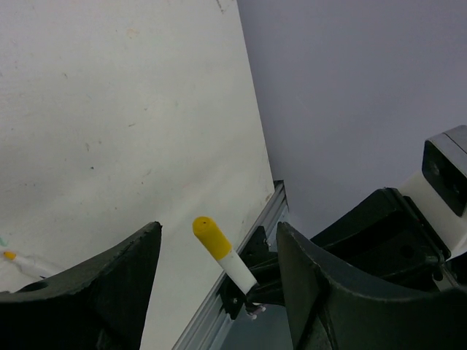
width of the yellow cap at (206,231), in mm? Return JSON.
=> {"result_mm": 12}
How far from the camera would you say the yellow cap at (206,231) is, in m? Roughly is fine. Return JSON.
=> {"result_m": 0.15}
